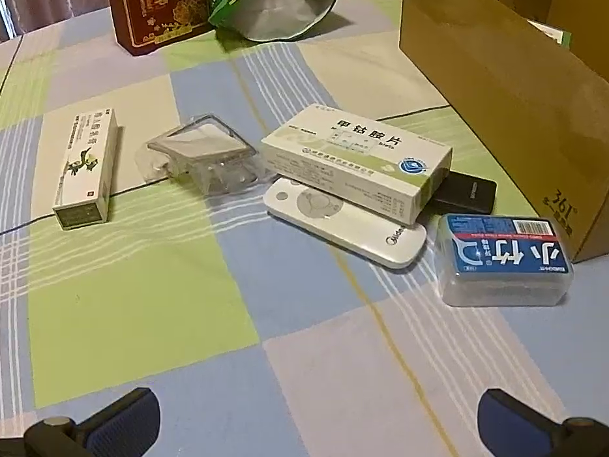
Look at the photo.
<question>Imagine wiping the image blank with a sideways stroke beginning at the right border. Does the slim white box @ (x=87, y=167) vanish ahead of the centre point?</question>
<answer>No.</answer>
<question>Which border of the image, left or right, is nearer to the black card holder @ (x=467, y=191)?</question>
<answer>Right.</answer>
